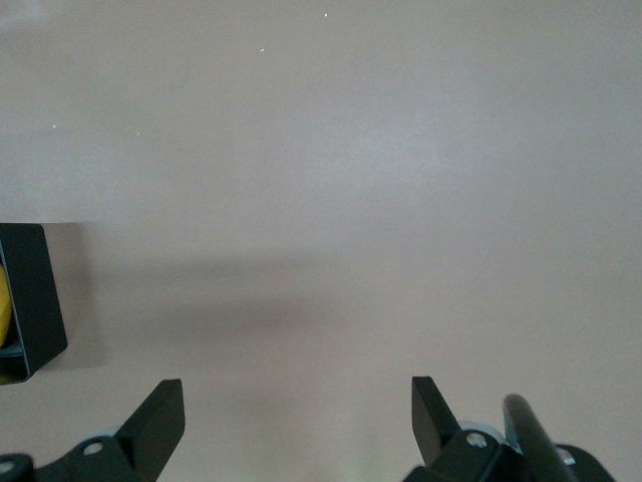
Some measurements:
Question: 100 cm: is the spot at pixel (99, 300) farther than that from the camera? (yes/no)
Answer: No.

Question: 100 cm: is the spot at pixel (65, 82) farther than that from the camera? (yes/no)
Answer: No.

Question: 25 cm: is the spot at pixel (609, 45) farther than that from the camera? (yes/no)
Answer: Yes.

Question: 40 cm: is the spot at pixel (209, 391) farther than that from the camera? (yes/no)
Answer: Yes.

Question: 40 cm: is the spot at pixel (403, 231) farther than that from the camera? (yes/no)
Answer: Yes.

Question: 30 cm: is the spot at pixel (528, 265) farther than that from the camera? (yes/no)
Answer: Yes.

